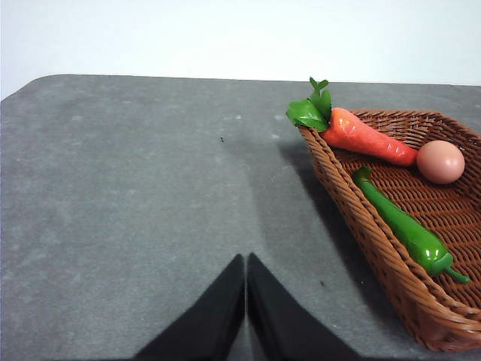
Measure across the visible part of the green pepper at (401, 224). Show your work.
Real size: about 13.4 cm
Endpoints: (353, 174), (459, 283)
Size in the image = sqrt((459 - 353)^2 + (283 - 174)^2) = 152 px
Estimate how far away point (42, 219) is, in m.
0.31
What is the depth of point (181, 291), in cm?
25.3
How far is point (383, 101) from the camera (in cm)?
64.1
